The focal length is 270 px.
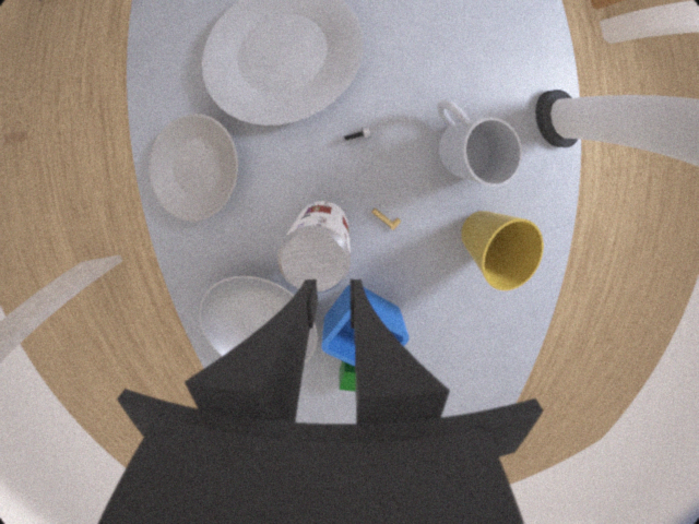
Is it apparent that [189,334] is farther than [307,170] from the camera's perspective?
Yes

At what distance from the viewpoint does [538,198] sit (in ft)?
1.092

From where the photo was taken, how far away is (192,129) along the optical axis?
277 millimetres

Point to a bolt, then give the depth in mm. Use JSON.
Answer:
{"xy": [359, 133], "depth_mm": 291}

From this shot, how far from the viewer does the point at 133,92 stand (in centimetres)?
25.1

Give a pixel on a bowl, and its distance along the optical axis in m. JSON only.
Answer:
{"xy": [243, 311], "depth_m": 0.394}

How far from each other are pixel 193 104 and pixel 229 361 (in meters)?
0.359

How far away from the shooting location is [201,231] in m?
0.345

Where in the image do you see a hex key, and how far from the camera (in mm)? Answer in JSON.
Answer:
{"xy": [387, 219], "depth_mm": 339}

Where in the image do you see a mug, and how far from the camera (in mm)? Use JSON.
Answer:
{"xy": [484, 147], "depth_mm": 303}

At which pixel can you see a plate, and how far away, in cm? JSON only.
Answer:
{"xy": [193, 167], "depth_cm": 30.4}

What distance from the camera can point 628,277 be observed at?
118.8cm

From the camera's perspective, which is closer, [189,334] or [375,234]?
[375,234]

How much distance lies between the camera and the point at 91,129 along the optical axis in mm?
772

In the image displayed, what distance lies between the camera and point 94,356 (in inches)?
54.09

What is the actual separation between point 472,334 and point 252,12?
0.594 meters

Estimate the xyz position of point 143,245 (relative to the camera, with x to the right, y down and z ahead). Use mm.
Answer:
(-990, -81, 1031)

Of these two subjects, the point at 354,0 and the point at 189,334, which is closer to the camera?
the point at 354,0

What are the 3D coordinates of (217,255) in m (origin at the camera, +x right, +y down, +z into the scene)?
(-0.192, -0.009, 0.360)

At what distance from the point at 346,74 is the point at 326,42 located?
2.27 inches

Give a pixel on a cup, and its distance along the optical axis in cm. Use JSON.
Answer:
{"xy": [505, 250], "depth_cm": 33.3}

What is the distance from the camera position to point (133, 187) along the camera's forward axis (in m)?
0.918

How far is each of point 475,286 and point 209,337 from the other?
1.413ft
